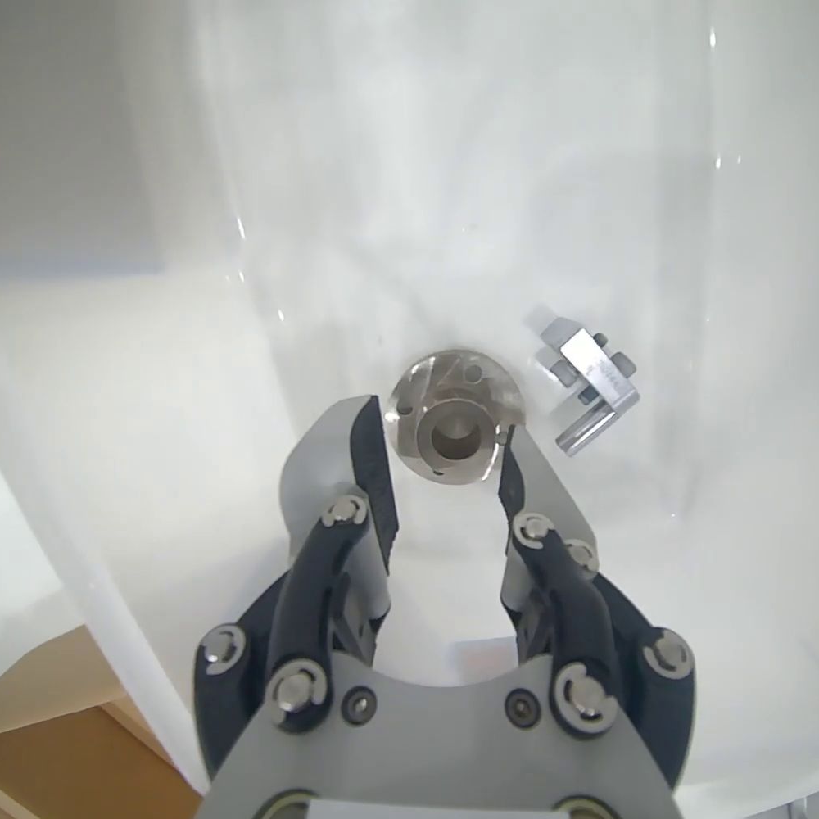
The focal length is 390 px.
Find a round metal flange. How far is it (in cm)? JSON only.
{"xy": [451, 409], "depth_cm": 13.9}
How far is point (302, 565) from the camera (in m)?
0.08
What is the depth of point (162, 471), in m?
0.18
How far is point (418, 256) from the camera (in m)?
0.14
